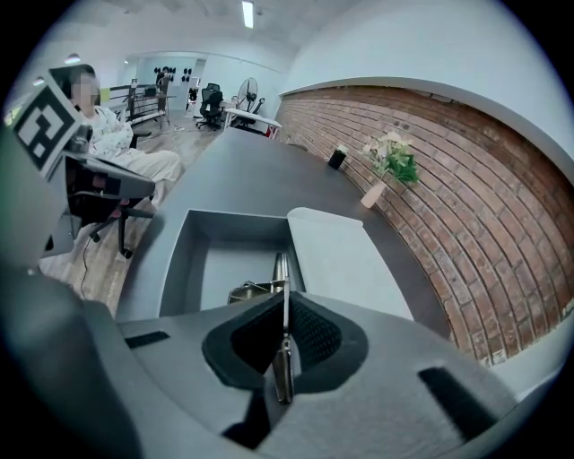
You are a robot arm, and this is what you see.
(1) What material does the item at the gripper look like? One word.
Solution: Metal
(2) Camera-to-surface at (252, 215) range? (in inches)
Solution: 6.4 in.
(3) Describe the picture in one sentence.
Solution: A gripper is over an open grey box on a dark table beside a brick wall, with a seated person and office furniture in the background.
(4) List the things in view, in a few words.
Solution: Gripper, open box, shiny metal items, table, flowers in a vase, brick wall, person, chairs, fan
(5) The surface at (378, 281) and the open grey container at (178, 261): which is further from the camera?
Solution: The surface at (378, 281), it's more distant.
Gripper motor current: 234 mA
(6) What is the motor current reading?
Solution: 234 mA
